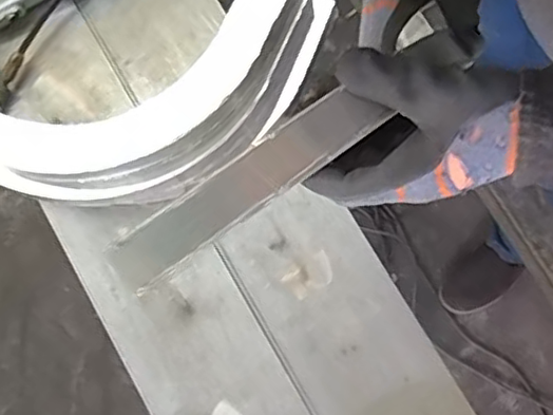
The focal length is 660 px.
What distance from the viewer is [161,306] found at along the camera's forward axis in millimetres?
742

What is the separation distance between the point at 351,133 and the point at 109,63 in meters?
0.524

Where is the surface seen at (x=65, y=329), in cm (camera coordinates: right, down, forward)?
(-43.5, 25.9, 141.2)

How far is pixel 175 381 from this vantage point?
71.9cm

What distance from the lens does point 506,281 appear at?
4.280 feet

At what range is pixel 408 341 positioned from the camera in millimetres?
700

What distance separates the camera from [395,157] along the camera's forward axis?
0.383 meters

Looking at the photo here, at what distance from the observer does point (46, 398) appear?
1.373 meters

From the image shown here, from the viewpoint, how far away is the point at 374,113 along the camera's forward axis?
37.6 centimetres

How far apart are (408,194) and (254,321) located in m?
0.384

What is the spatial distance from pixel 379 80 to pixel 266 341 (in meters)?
0.426

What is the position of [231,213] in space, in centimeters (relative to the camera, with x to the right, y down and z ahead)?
(-2.3, 0.4, 35.2)

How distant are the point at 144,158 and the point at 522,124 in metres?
0.441

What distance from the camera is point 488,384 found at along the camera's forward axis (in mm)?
1284

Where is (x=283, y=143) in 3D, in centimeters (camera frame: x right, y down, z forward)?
(0.5, -3.5, 36.0)

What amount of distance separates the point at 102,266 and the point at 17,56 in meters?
0.277

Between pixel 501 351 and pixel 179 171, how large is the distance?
86.9 centimetres

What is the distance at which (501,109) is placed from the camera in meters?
0.352
